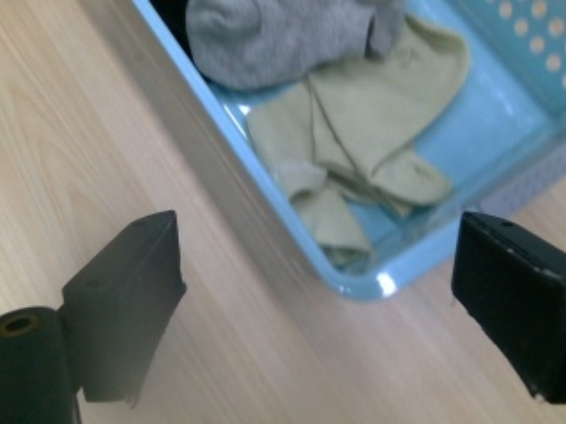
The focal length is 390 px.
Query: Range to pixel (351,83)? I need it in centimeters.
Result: 24.4 centimeters
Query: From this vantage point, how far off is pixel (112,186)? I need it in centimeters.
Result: 23.6 centimeters
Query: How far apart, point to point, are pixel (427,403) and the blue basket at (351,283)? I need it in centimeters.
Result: 12.0 centimeters
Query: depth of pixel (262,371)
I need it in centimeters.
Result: 21.5 centimeters
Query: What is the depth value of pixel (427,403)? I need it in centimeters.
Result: 21.4 centimeters
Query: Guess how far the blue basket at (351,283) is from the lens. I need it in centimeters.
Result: 14.4 centimeters
